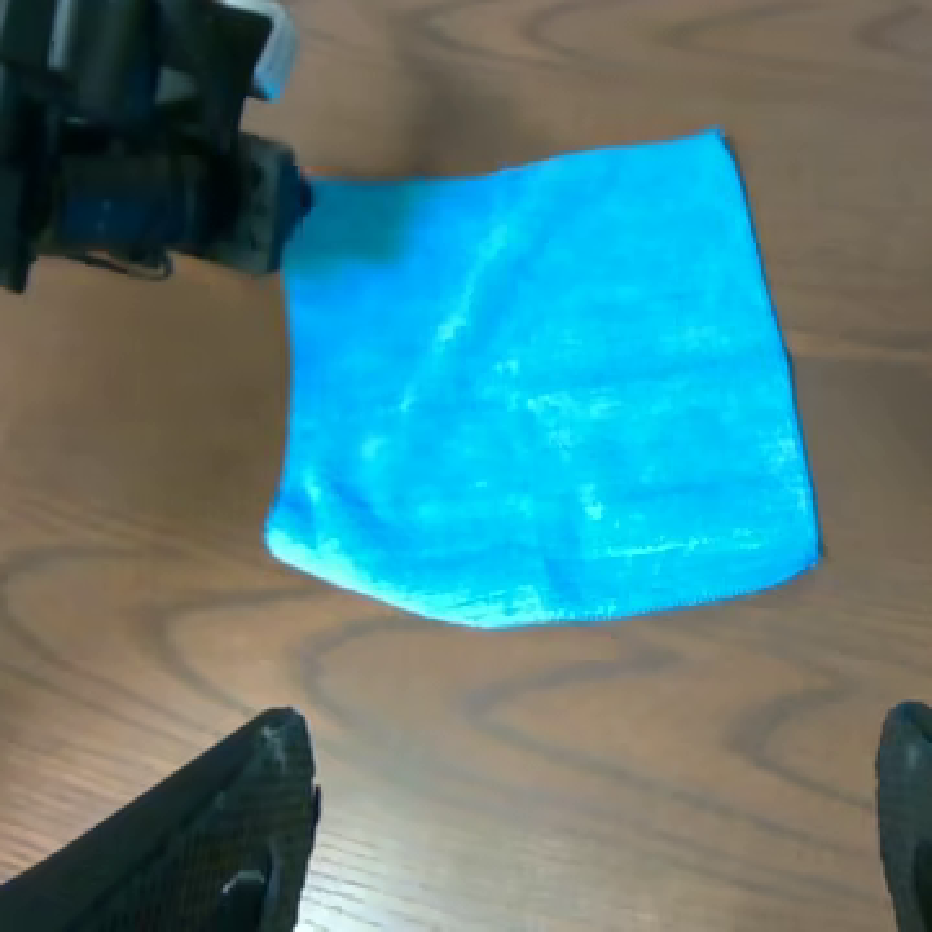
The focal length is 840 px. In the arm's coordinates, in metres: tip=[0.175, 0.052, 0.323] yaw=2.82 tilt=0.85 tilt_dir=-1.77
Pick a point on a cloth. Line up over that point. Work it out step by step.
Cloth: pixel (547, 469)
Spot straight below the gripper: (679, 815)
Gap right in the image ≈ -0.066 m
Gap up in the image ≈ 0.179 m
Image right, in the arm's axes = (cos(yaw), sin(yaw)) = (cos(2.82), sin(2.82)) = (-0.949, 0.316)
Image up, in the arm's axes = (-sin(yaw), cos(yaw)) = (-0.316, -0.949)
Move = gap right · image right + gap up · image up = -0.066 · (-0.949, 0.316) + 0.179 · (-0.316, -0.949) = (0.006, -0.191) m
New position = tip + move = (0.175, 0.052) + (0.006, -0.191) = (0.181, -0.139) m
Distance to move = √(0.006² + (-0.191)²) = 0.191 m
Lined up to begin with (within 0.02 m)? 0.191 ≥ 0.02, so no
